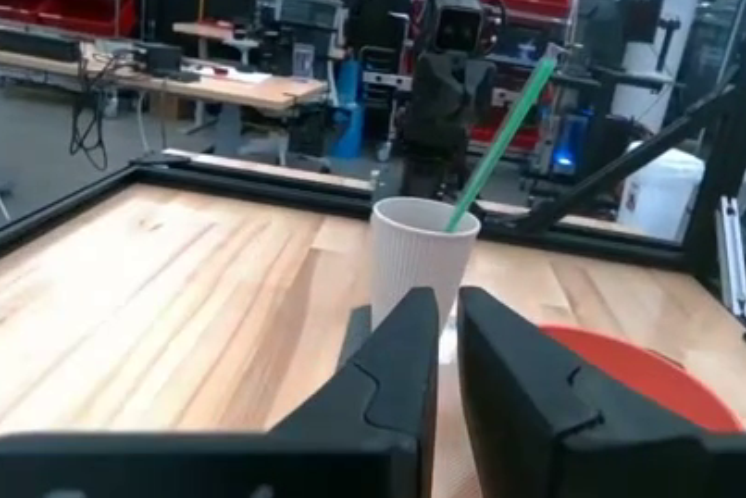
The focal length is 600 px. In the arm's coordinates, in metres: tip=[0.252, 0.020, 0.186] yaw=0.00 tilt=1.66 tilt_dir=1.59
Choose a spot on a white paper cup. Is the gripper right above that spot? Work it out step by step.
White paper cup: at (419, 254)
Where the gripper would land: below the picture
Error right in the picture ≈ 0.021 m
Error up in the picture ≈ 0.318 m
Picture right, in the arm's axes = (cos(yaw), sin(yaw)) = (cos(0.00), sin(0.00)) = (1.000, 0.000)
Picture up, in the arm's axes = (-sin(yaw), cos(yaw)) = (0.000, 1.000)
Move = error right × picture right + error up × picture up = 0.021 × (1.000, 0.000) + 0.318 × (0.000, 1.000) = (0.021, 0.318) m
New position = tip + move = (0.252, 0.020) + (0.021, 0.318) = (0.273, 0.338) m
Distance to move = √(0.021² + 0.318²) = 0.319 m
Lined up (within 0.02 m)? 0.319 ≥ 0.02, so no
